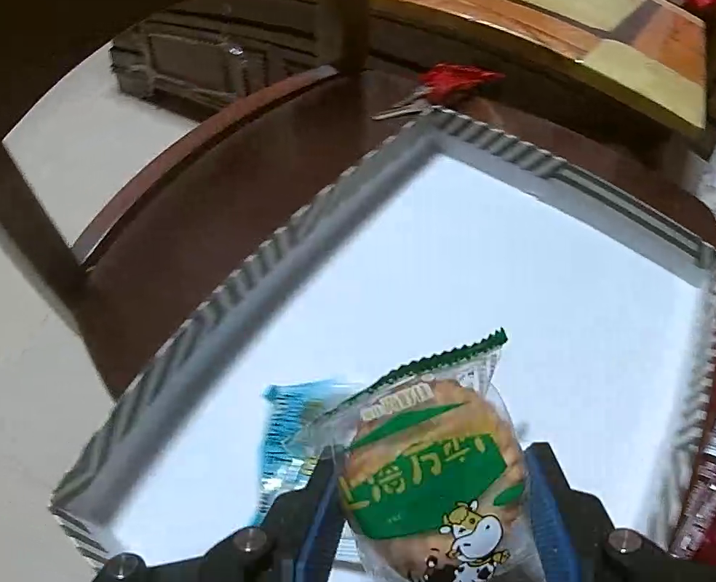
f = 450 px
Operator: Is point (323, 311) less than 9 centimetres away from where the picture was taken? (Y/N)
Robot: N
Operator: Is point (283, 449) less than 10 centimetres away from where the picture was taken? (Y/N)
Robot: N
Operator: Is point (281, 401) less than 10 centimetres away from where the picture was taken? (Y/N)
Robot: N
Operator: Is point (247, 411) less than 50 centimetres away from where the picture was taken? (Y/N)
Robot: Y
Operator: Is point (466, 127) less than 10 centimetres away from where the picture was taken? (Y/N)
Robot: N
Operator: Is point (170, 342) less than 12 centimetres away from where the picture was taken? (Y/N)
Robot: N
